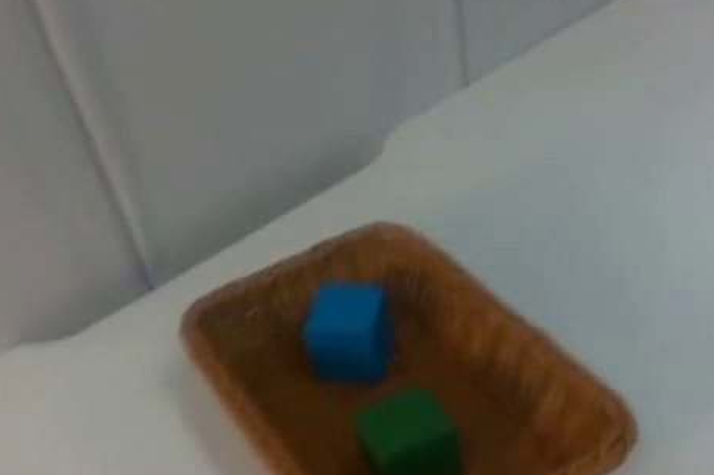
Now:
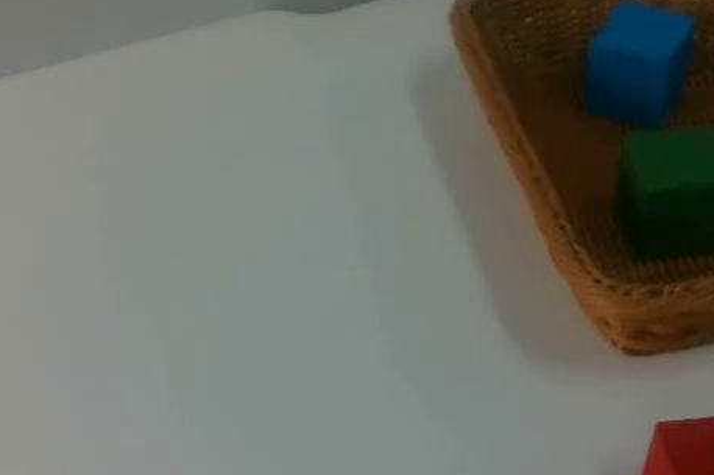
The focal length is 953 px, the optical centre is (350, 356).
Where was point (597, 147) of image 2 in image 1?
[338, 409]
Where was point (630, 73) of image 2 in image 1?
[345, 345]
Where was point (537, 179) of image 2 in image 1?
[289, 474]
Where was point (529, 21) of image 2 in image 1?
[250, 314]
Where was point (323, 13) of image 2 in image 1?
[69, 332]
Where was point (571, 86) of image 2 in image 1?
[303, 357]
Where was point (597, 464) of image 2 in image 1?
out of view
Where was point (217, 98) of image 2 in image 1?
out of view
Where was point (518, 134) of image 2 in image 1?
[264, 433]
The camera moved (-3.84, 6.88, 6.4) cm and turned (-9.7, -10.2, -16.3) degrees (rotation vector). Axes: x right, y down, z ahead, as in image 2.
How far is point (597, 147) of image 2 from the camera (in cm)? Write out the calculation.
Match in image 1: (338, 409)
Lens distortion: small
Without the rotation = (338, 409) rotated by (9.7, 10.2, 16.3) degrees = (516, 267)
Parallax in y = 267 − 147 = 120 px
Pixels from centre = 267 − 356 = -89 px
Depth = (focal length × move down − pixels from centre × move ahead) ÷ parallax = (953 × 6.88 − (-89) × 6.4) ÷ 120 = (6556.64 − (-569.6)) ÷ 120 = 7126.24 ÷ 120 = 59.4 cm
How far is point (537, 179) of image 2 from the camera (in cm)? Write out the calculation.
Match in image 1: (289, 474)
Lens distortion: small
Without the rotation = (289, 474) rotated by (9.7, 10.2, 16.3) degrees = (449, 316)
Parallax in y = 316 − 179 = 137 px
Pixels from centre = 316 − 356 = -40 px
Depth = (focal length × move down − pixels from centre × move ahead) ÷ parallax = (953 × 6.88 − (-40) × 6.4) ÷ 137 = (6556.64 − (-256)) ÷ 137 = 6812.64 ÷ 137 = 49.7 cm
